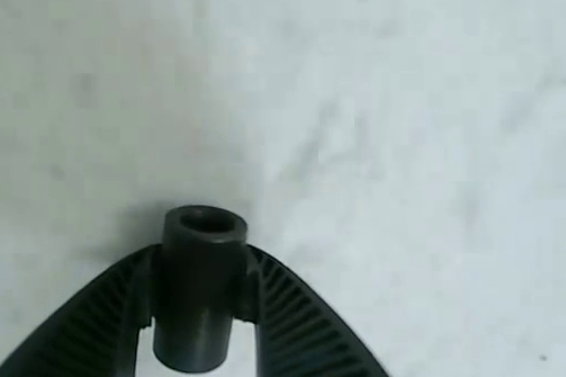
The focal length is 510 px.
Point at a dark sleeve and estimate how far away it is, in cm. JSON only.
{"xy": [203, 296], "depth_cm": 12.1}
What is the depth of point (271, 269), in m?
0.121
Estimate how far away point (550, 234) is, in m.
0.143
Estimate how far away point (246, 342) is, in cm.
15.6
